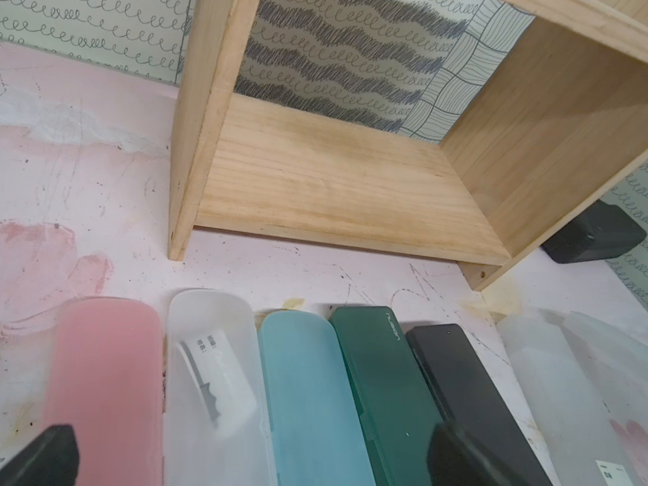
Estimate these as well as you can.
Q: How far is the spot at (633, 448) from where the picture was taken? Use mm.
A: Approx. 482 millimetres
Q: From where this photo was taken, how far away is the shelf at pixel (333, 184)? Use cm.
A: Approx. 42.0 centimetres
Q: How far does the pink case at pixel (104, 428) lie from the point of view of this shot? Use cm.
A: Approx. 22.3 centimetres
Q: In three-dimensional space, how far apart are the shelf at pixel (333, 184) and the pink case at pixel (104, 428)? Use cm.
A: Approx. 30.1 centimetres
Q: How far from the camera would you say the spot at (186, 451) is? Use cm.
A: Approx. 24.2 centimetres
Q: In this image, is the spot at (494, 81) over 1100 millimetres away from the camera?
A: No
